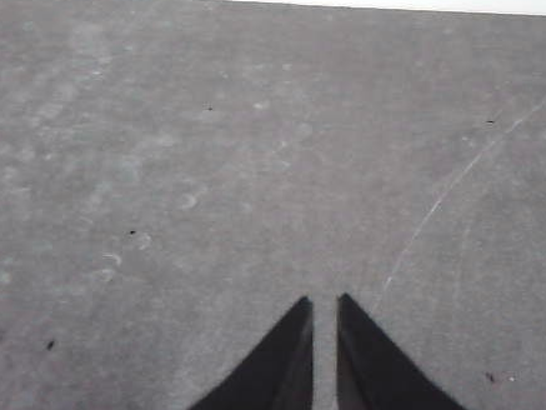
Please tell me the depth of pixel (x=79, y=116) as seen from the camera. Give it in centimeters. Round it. 44 centimeters.
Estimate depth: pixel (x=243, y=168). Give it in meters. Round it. 0.38 meters.
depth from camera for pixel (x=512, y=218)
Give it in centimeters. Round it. 34 centimeters.
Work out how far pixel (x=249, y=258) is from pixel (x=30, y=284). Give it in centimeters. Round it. 11 centimeters.
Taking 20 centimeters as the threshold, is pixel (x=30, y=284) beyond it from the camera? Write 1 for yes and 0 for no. 1
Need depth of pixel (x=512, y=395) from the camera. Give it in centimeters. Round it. 24 centimeters.
